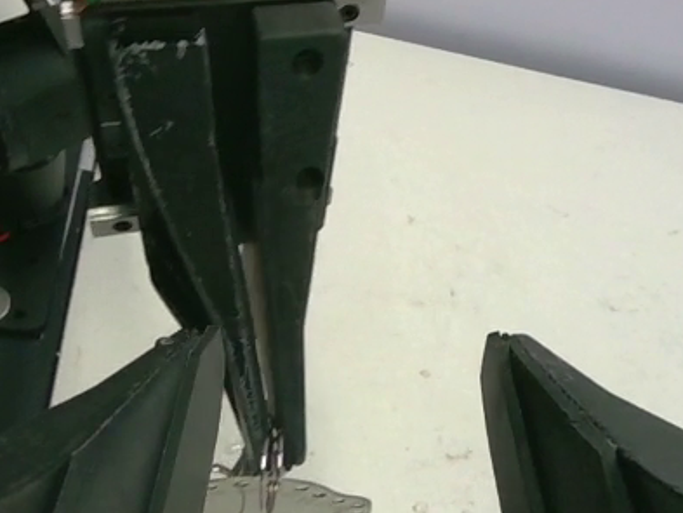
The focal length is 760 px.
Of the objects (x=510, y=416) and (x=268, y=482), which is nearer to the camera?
(x=510, y=416)

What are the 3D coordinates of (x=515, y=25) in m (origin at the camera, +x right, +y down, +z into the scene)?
(0.176, -0.233, 0.754)

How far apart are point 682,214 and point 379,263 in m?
0.335

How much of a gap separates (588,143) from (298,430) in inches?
23.87

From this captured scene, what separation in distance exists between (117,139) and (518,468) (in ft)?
0.446

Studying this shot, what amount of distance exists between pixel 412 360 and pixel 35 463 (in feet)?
1.511

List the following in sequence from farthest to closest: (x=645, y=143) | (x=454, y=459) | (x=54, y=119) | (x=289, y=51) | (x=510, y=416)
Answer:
(x=645, y=143) → (x=454, y=459) → (x=54, y=119) → (x=289, y=51) → (x=510, y=416)

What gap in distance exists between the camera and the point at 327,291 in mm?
545

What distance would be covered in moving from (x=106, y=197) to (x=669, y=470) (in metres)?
0.198

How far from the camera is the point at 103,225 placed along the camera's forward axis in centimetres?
24.1

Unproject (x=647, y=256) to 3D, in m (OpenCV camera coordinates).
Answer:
(0.275, 0.000, 0.667)

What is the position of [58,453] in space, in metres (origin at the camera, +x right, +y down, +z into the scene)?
(-0.032, 0.022, 0.086)

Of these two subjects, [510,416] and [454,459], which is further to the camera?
[454,459]

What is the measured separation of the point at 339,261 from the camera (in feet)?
1.852

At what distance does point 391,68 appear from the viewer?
2.342 ft

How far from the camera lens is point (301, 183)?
0.199m

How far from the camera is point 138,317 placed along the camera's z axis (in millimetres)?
491

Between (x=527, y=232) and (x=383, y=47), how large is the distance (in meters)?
0.232

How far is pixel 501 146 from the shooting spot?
69.5 cm

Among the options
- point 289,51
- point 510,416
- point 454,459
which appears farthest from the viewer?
point 454,459

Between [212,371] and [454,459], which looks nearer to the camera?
[212,371]

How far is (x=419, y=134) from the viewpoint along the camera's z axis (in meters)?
0.670

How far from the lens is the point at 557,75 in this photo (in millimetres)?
806
